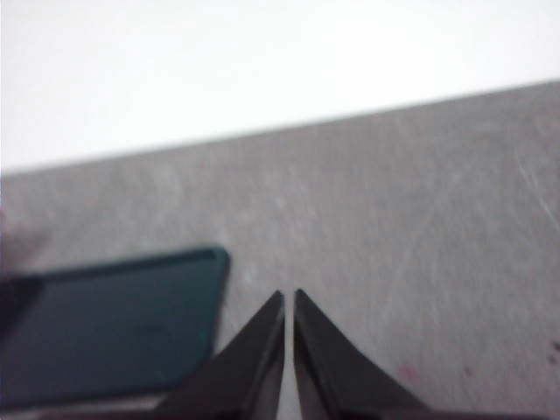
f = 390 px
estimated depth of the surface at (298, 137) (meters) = 0.67
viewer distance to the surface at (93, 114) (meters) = 0.69
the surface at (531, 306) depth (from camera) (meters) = 0.29
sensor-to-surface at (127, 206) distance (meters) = 0.55
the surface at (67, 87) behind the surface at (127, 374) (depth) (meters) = 0.38
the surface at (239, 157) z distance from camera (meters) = 0.63
